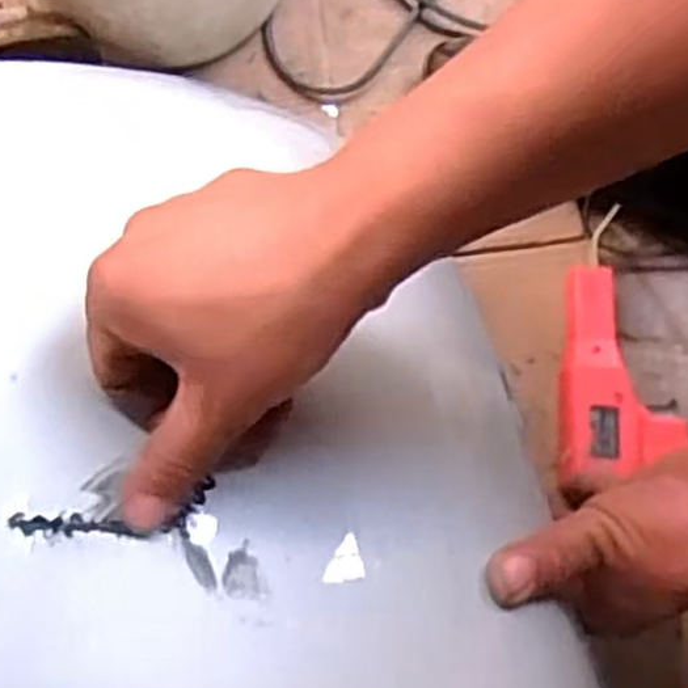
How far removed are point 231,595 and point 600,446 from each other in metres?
0.367

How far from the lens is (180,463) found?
349 millimetres

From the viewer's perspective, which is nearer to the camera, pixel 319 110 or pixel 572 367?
pixel 572 367

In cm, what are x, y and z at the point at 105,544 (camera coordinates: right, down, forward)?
(-8.6, 7.0, 35.8)

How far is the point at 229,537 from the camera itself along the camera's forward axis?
384mm

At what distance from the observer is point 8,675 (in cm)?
32.5

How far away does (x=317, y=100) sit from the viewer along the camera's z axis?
2.502ft

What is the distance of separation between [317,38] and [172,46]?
126mm

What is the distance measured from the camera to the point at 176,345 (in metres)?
0.328

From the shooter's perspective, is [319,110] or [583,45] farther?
[319,110]

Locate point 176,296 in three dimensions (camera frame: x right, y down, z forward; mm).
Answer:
(-56, -17, 319)

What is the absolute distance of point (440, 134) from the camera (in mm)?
287

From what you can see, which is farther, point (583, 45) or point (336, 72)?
point (336, 72)

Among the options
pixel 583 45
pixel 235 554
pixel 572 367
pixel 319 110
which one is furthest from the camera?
pixel 319 110

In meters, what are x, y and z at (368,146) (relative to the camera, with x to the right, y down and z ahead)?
(0.008, -0.066, 0.307)

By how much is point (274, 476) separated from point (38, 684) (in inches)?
4.60

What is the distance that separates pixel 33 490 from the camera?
349mm

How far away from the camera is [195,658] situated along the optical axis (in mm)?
361

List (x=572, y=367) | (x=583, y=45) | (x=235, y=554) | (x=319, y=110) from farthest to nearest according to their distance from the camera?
(x=319, y=110)
(x=572, y=367)
(x=235, y=554)
(x=583, y=45)

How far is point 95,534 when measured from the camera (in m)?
0.357

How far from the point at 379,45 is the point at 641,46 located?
52.0 cm

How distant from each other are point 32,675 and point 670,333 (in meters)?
0.555
